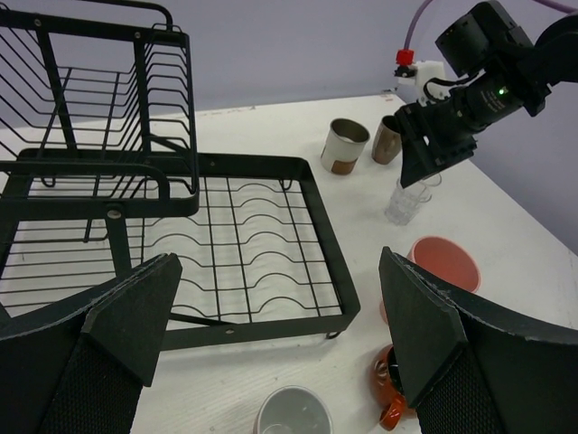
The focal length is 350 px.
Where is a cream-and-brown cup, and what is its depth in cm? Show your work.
Location: (345, 146)
Endpoints: (335, 174), (353, 120)
Apparent size = √((353 - 335)² + (174 - 120)²) = 57 px
Physical size ≈ 10.8 cm
Distance from the camera = focal length × physical size / apparent size = 350 × 10.8 / 57 = 66.3 cm
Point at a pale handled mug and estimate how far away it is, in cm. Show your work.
Location: (293, 417)
Endpoints: (260, 409), (326, 409)
Apparent size = 326 - 260 = 66 px
Physical size ≈ 6.1 cm
Distance from the camera = focal length × physical size / apparent size = 350 × 6.1 / 66 = 32.3 cm
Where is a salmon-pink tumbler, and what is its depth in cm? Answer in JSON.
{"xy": [442, 262], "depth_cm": 46.1}
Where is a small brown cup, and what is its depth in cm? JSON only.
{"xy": [388, 139], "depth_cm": 69.2}
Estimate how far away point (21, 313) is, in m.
0.372
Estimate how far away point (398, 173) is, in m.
0.739
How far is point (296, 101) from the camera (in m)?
0.884
